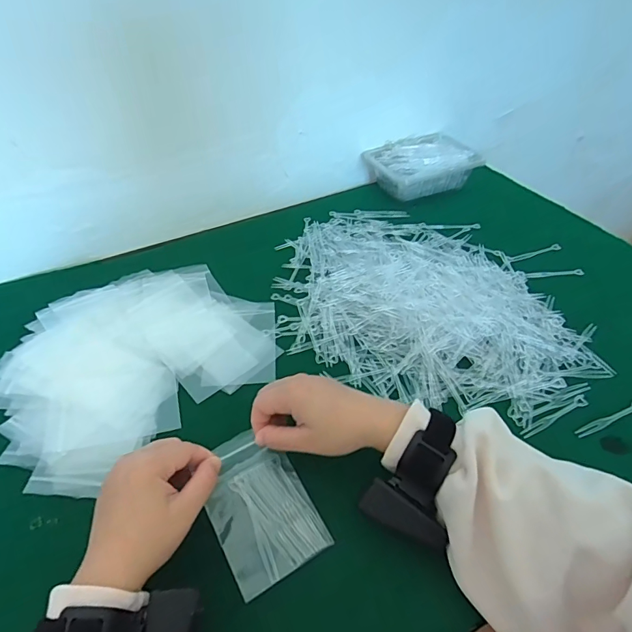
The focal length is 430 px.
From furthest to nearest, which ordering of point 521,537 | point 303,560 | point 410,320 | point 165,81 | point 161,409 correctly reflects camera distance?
point 165,81 > point 410,320 > point 161,409 > point 303,560 > point 521,537

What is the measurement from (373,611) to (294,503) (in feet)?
0.333

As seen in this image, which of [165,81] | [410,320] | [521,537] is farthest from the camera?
[165,81]

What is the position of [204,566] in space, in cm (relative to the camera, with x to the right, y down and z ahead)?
(-8.7, 19.4, 33.2)

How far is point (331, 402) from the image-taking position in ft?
1.161

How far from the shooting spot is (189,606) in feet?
0.912

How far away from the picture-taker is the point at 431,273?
54.3 cm

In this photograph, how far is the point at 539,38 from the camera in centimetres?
127.1

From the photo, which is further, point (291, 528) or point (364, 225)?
point (364, 225)

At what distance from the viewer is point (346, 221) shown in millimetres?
691

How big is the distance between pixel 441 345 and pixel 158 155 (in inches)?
19.58

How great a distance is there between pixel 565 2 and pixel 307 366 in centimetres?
138.3

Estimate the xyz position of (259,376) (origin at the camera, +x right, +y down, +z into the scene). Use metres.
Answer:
(-0.063, 0.067, 0.480)

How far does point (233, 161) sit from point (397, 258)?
0.318 meters

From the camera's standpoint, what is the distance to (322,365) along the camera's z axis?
490 mm

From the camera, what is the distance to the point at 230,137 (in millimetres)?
667

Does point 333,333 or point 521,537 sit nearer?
point 521,537

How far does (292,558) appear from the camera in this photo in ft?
1.132

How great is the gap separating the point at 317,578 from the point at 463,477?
0.145m

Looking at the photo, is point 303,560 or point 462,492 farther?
point 303,560

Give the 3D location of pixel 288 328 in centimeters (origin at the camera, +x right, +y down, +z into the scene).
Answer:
(-3.3, 1.6, 52.8)

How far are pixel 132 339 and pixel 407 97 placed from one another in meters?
0.748

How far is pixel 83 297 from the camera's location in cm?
52.0
